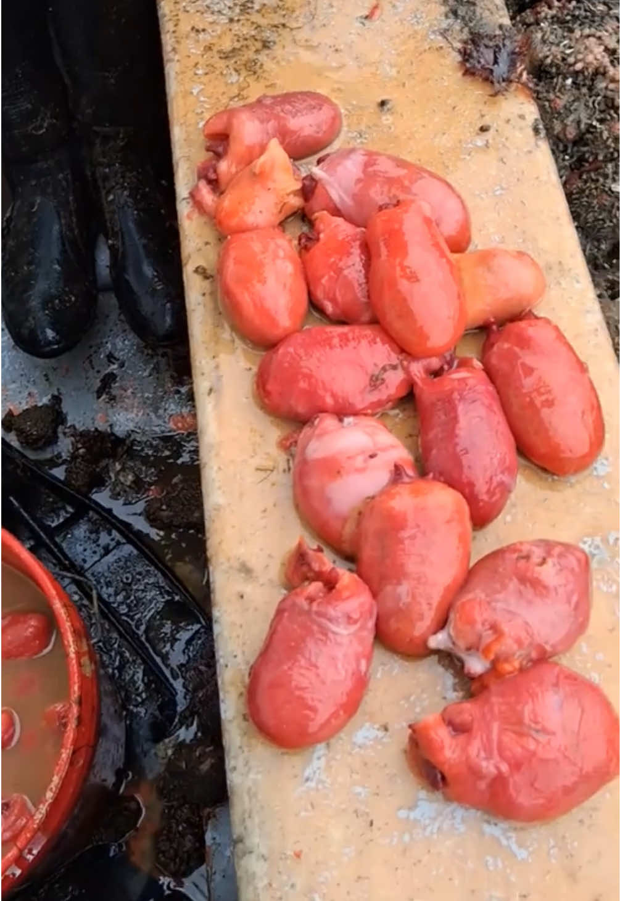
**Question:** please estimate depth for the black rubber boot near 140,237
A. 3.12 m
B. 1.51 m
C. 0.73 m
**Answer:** B

